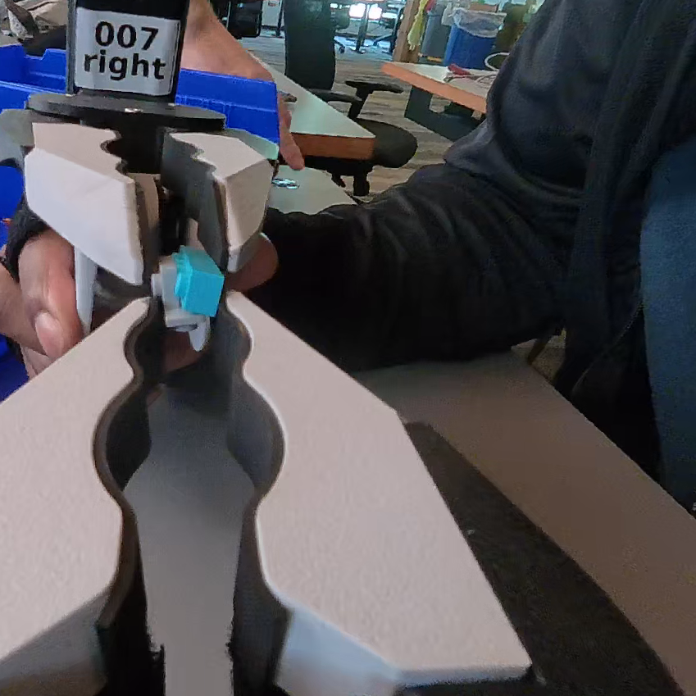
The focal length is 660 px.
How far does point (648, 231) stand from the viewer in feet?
1.212

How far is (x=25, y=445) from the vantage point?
8.3cm

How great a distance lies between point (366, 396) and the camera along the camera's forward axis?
0.104m

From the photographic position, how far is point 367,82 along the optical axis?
9.395ft

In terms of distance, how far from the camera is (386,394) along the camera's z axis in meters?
0.382

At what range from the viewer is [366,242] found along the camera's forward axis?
37.6 centimetres

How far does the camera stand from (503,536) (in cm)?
8.4
